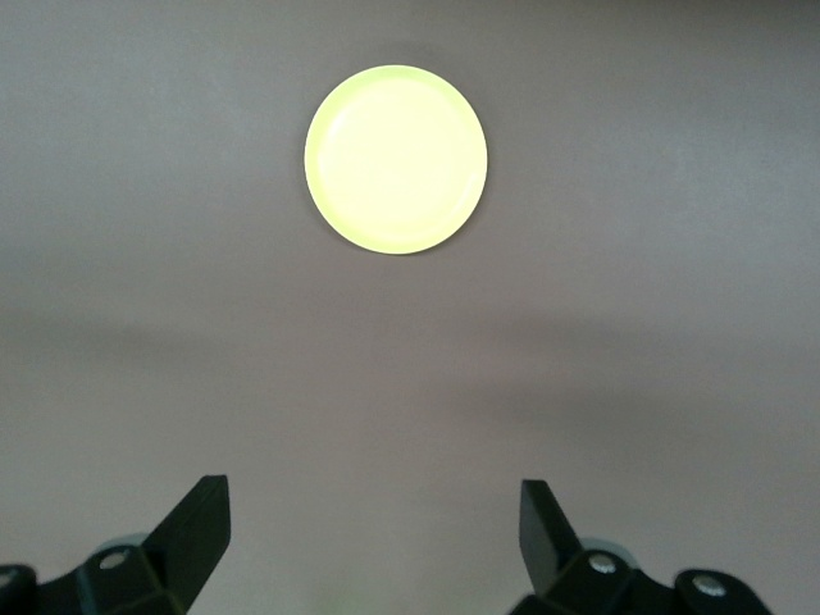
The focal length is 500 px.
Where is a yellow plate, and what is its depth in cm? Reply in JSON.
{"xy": [395, 159], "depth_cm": 51.4}
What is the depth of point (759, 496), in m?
0.60
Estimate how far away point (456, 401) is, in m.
0.58
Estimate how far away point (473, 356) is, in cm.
56.6
